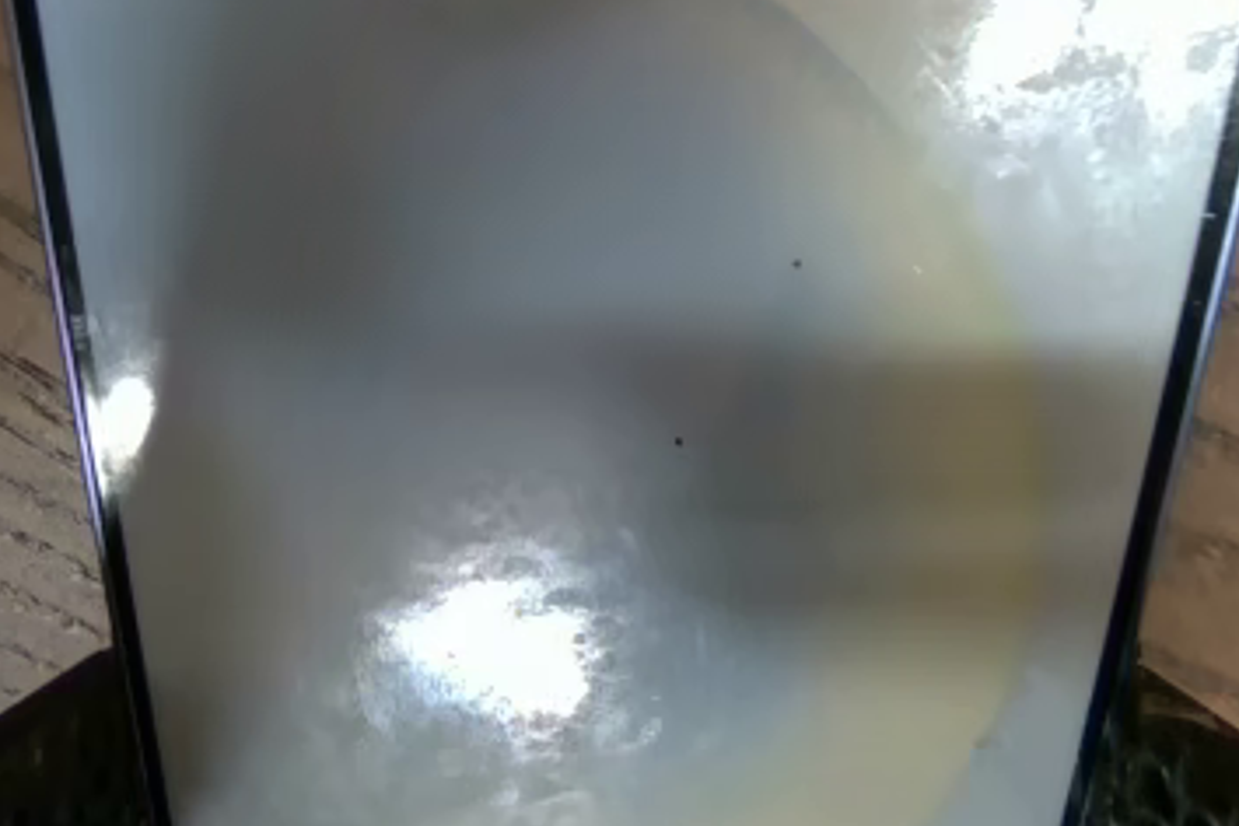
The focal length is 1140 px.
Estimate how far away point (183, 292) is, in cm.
7.7
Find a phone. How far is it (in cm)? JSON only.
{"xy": [645, 40], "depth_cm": 7.0}
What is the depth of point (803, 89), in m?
0.070
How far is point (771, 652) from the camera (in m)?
0.085
